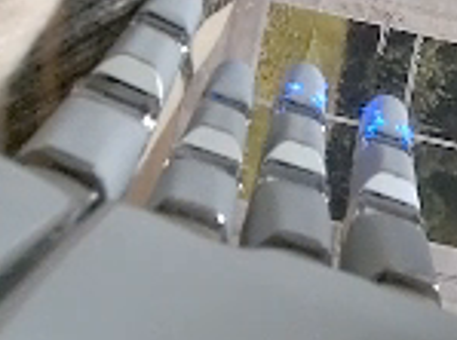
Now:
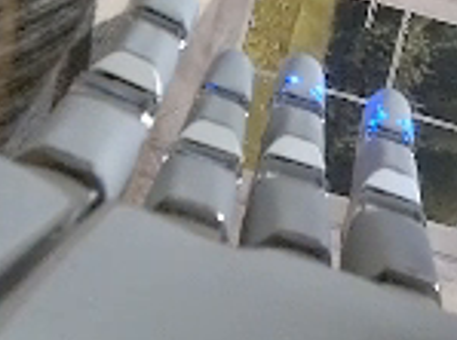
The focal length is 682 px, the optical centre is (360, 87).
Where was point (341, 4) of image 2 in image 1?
[352, 31]
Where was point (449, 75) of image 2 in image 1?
out of view
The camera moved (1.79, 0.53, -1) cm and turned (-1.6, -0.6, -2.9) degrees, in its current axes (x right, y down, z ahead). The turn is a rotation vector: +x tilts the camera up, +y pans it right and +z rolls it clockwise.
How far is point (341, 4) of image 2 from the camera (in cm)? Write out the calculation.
In image 1: (352, 31)
Lens distortion: small, but non-square pixels can throw off triangulation
Depth by eye ≈ 57.3 cm
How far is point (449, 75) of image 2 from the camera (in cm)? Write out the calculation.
In image 1: out of view, so can't triangulate
Depth by eye ≈ 57.4 cm
